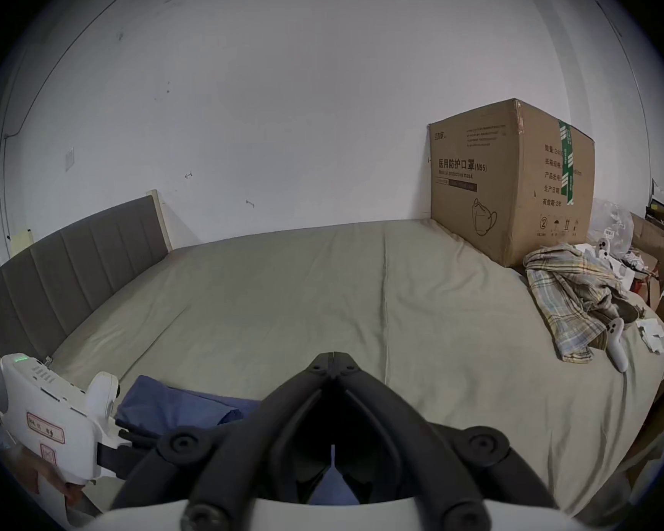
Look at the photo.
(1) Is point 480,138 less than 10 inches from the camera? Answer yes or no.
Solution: no
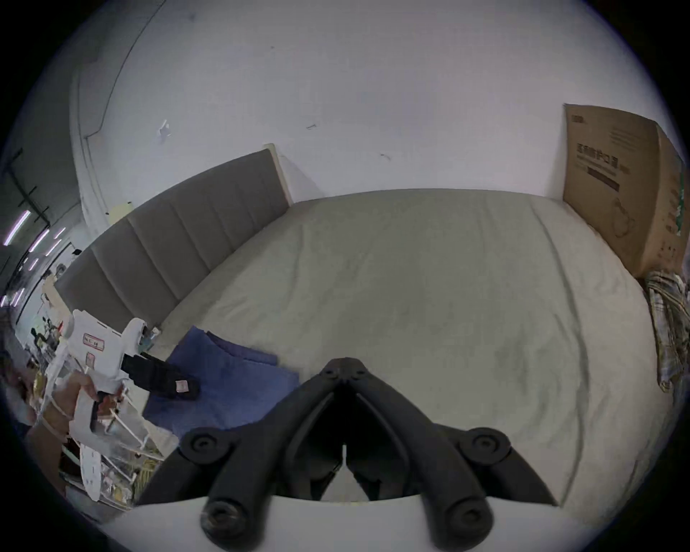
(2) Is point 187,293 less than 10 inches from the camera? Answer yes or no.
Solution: no
